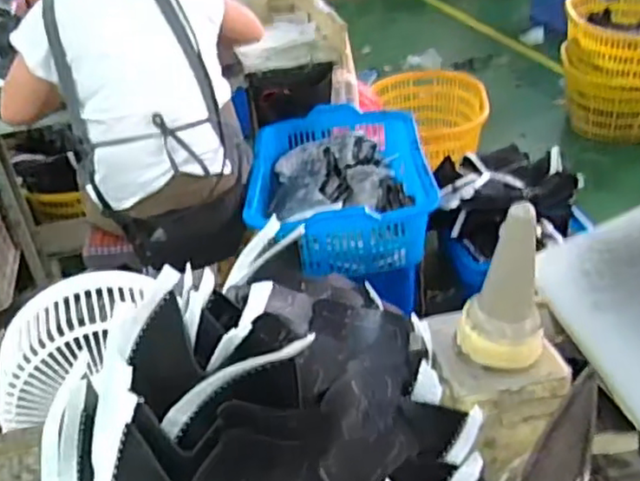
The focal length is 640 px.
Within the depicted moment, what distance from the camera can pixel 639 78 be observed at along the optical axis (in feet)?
8.547

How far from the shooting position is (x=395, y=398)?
21.70 inches

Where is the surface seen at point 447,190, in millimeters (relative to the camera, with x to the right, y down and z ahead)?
(370, -144, 1843)

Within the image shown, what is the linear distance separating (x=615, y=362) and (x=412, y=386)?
19.3 cm

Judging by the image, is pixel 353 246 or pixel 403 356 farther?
pixel 353 246

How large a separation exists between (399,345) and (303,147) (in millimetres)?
1146

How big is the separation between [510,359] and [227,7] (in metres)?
1.157

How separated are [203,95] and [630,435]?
3.270 ft

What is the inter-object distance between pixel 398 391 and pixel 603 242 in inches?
10.89

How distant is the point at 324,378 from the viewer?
51.6 centimetres

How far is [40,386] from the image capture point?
0.669 metres

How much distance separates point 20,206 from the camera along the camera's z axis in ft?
6.470

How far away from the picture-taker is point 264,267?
611 millimetres

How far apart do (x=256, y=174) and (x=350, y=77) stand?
57.6cm

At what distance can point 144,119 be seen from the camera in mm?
1253

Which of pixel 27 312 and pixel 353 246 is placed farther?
pixel 353 246

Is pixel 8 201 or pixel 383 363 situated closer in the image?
pixel 383 363

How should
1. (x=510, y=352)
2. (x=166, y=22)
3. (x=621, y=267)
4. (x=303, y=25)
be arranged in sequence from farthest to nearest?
(x=303, y=25) > (x=166, y=22) > (x=621, y=267) > (x=510, y=352)

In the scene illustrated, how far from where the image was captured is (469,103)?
101.73 inches

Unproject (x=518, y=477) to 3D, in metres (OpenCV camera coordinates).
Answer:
(0.159, 0.191, 0.513)

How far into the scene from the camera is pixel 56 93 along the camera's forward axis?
4.425 feet

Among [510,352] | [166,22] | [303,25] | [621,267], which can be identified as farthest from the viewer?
[303,25]

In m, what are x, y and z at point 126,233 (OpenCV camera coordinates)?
(-0.396, -0.015, 1.300)
